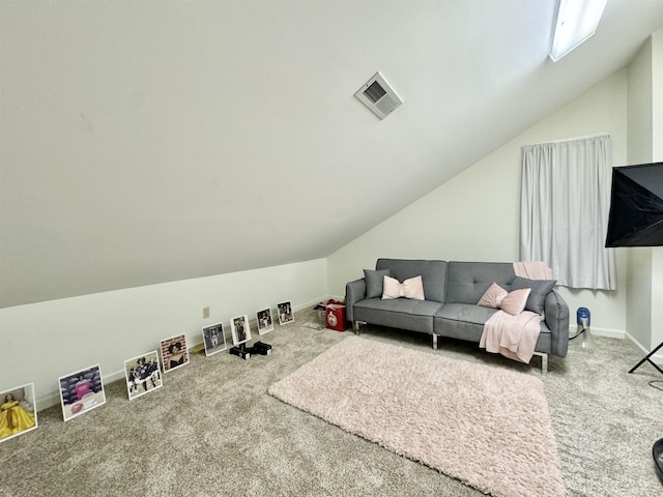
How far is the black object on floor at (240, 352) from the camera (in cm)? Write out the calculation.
Opposite edges: (229, 352), (250, 352)
Actual size ≈ 21.0 cm
Size in pixels = 250 − 229 = 21 px
Focal length ≈ 270 px
Distance = focal length × actual size / size in pixels = 270 × 21.0 / 21 = 270.0 cm
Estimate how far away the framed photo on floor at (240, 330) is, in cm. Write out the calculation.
Opposite edges: (238, 316), (242, 343)
Actual size ≈ 30.4 cm
Size in pixels = √((242 − 238)² + (343 − 316)²) = 27 px
Distance = focal length × actual size / size in pixels = 270 × 30.4 / 27 = 304.0 cm
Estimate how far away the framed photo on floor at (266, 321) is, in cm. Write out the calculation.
Opposite edges: (262, 309), (266, 333)
Actual size ≈ 29.2 cm
Size in pixels = √((266 − 262)² + (333 − 309)²) = 24 px
Distance = focal length × actual size / size in pixels = 270 × 29.2 / 24 = 328.5 cm
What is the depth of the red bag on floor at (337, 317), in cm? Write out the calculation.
Opposite edges: (336, 300), (336, 330)
Actual size ≈ 37.0 cm
Size in pixels = 330 − 300 = 30 px
Distance = focal length × actual size / size in pixels = 270 × 37.0 / 30 = 333.0 cm
